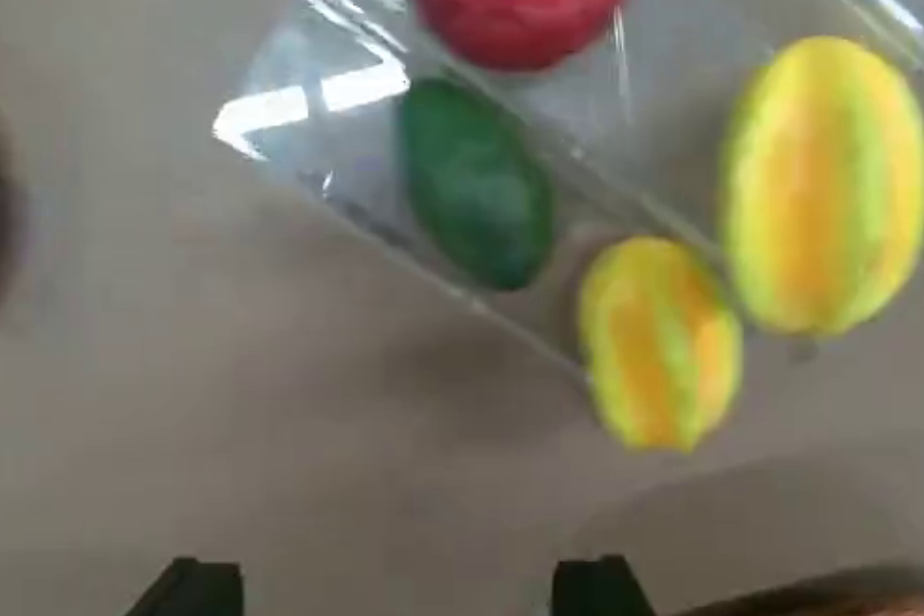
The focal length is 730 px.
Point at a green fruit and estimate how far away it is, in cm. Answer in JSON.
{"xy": [477, 186], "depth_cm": 29.2}
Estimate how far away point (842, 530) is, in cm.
45.3
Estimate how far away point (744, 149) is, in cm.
24.5
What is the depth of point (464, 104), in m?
0.30
